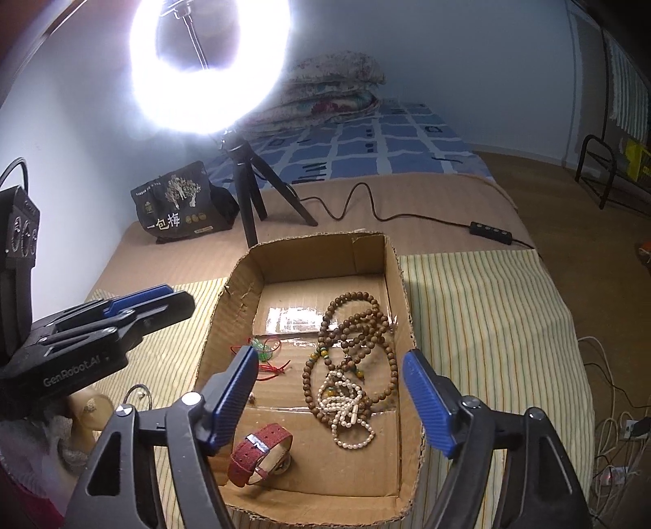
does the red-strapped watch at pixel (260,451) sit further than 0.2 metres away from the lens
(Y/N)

N.

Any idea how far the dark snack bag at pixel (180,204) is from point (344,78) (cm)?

78.5 centimetres.

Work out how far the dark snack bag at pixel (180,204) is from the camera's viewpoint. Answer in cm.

42.1 centimetres.

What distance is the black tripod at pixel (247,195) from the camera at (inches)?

12.7 inches.

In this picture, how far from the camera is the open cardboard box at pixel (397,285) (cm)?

22.6 centimetres.

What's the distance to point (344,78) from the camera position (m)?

0.721 metres.

